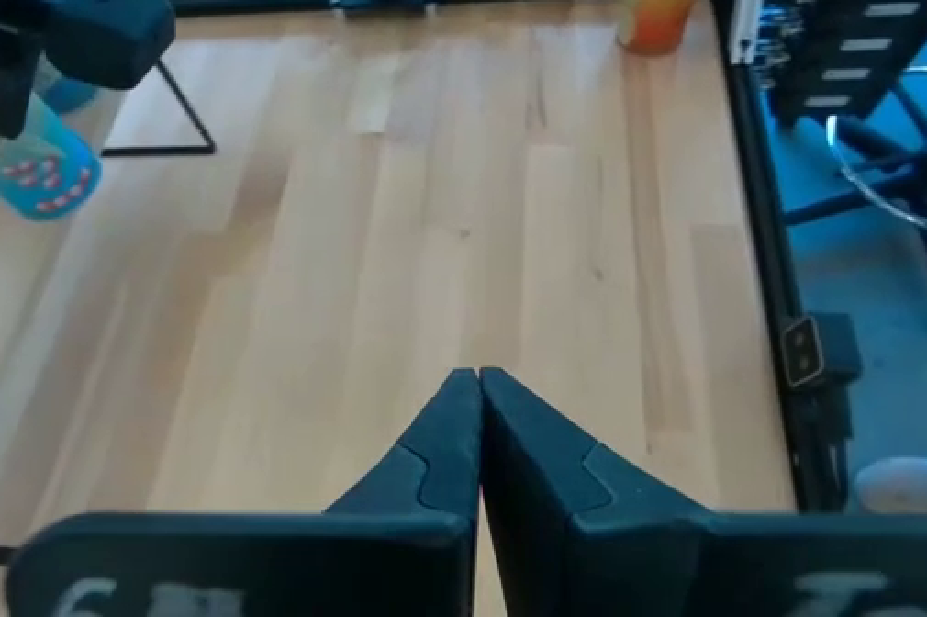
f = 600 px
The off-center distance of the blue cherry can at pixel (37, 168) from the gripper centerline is 273 mm to the left.
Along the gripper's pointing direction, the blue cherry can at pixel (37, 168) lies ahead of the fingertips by 315 mm.
